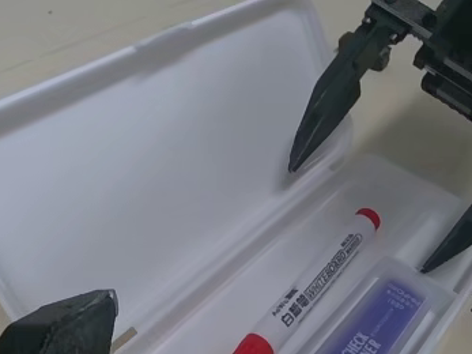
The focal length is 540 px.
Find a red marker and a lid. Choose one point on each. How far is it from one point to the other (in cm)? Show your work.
Red marker: at (276, 327), depth ≈ 21.0 cm
Lid: at (140, 161), depth ≈ 20.3 cm
Difference in the image plane ≈ 8.2 cm
Depth difference = 21.0 - 20.3 = 0.7 cm
Straight-line distance = √(difference in the image plane² + depth difference²) = √(8.2² + 0.7²) = 8.2 cm
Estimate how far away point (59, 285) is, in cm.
18.2
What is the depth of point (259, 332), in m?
0.210
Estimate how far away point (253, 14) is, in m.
0.239
